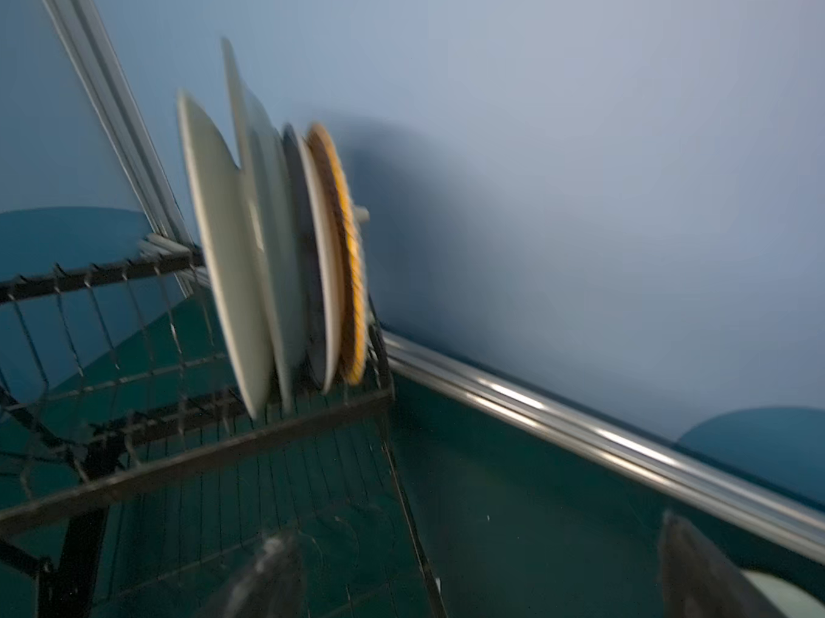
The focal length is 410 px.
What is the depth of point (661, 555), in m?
0.092
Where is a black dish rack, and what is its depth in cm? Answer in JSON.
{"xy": [121, 485], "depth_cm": 22.3}
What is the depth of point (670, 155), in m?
0.317
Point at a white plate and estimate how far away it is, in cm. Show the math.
Pixel: (226, 255)
Edges: (205, 257), (250, 248)
Apparent size = sqrt((250 - 205)**2 + (257 - 248)**2) = 46 px
True size ~ 2.1 cm
Depth = focal length * true size / apparent size = 410 * 2.1 / 46 = 18.7 cm
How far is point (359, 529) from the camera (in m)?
0.434
